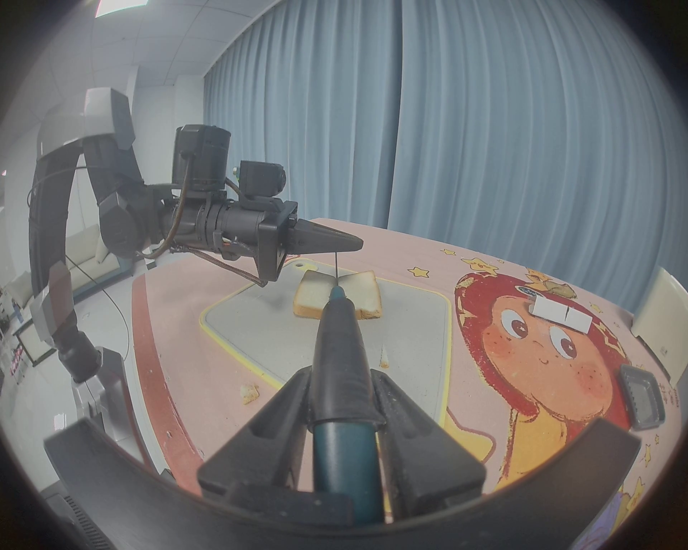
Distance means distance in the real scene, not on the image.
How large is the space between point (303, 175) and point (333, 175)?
293 mm

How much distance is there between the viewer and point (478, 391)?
11.7 centimetres

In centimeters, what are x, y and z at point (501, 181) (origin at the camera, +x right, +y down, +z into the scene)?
(70.6, -42.0, 61.9)

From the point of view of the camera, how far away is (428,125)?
0.713 m

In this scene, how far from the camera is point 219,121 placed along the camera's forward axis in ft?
5.251

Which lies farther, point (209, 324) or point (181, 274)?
point (181, 274)

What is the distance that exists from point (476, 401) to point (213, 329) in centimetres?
25.2

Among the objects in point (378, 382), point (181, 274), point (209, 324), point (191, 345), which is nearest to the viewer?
point (378, 382)

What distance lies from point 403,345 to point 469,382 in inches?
2.69

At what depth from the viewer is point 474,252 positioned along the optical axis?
1.337 ft

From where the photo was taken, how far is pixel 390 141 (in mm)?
828

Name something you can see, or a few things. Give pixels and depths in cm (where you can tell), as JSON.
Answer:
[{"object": "bread", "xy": [314, 294], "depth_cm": 21.1}, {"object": "handle", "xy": [342, 357]}]

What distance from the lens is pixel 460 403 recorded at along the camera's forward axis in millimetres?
111

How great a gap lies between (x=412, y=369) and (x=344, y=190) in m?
1.166

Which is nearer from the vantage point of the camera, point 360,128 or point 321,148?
point 360,128

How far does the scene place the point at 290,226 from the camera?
168 mm

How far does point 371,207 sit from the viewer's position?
102.7cm

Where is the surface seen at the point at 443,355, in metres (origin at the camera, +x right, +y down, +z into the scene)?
(0.092, 0.074, 0.151)
